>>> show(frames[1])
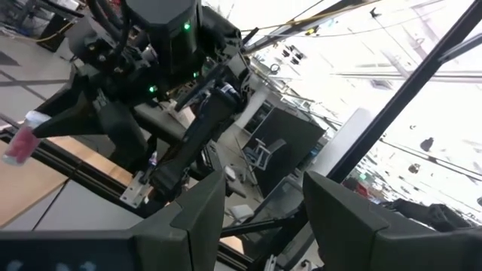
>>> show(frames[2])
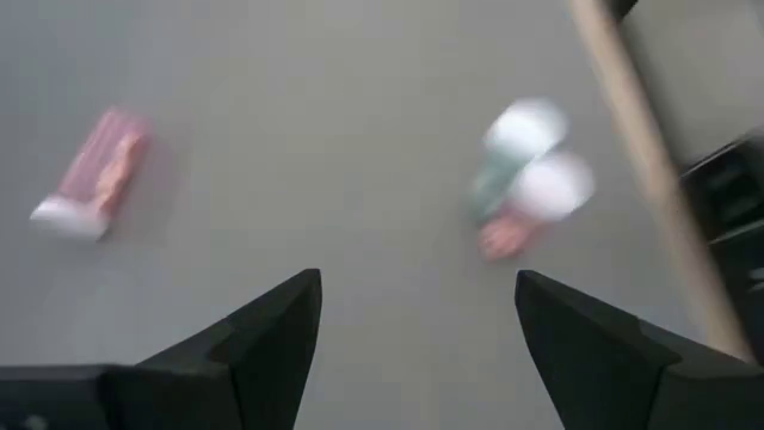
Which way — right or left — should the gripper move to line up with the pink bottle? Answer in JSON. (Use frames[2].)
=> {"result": "left"}
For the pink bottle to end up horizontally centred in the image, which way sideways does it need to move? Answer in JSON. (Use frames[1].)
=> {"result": "right"}
